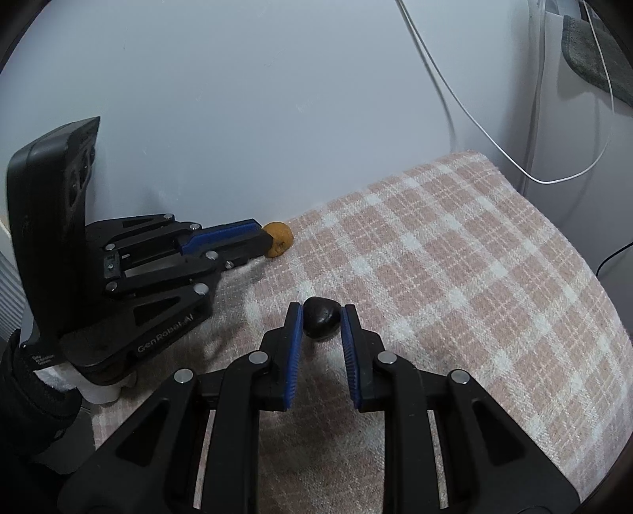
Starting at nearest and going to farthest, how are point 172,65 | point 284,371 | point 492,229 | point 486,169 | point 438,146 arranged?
point 284,371
point 172,65
point 492,229
point 486,169
point 438,146

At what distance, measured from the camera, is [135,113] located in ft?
0.344

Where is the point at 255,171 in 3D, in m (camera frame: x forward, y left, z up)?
(0.170, 0.047, 0.059)

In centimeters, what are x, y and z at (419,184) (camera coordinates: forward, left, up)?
(18.7, -8.4, 5.5)

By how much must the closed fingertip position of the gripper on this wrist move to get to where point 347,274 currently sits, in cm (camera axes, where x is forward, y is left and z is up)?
(2.5, -1.7, 2.1)

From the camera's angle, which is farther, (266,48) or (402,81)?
(402,81)

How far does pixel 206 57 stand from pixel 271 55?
41 millimetres

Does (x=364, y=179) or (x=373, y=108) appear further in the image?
(x=364, y=179)

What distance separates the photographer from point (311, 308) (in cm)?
12.4

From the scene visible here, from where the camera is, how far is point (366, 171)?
203mm

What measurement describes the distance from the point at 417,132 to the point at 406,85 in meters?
0.047

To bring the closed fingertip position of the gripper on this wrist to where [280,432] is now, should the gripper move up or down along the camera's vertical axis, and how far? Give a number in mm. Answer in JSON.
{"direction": "down", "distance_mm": 60}

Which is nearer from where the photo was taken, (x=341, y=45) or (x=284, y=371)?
(x=284, y=371)

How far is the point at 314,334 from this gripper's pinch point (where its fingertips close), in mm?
10

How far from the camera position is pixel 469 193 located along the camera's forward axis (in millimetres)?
167

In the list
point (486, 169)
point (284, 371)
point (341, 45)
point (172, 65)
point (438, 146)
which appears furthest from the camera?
point (438, 146)

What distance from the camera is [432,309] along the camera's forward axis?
12.4cm

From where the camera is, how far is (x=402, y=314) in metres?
0.128

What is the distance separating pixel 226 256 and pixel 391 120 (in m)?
0.163

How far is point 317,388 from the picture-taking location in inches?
4.51

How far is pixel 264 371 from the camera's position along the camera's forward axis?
0.241ft

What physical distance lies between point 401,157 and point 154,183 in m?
0.207

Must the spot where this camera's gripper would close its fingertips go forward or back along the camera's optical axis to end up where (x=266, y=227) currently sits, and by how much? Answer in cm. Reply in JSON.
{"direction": "forward", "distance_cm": 4.6}

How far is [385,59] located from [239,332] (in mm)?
218

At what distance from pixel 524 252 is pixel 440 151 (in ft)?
0.444

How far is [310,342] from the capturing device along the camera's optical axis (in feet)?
0.436

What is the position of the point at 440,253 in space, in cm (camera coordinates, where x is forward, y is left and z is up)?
(14.4, -7.9, -0.2)
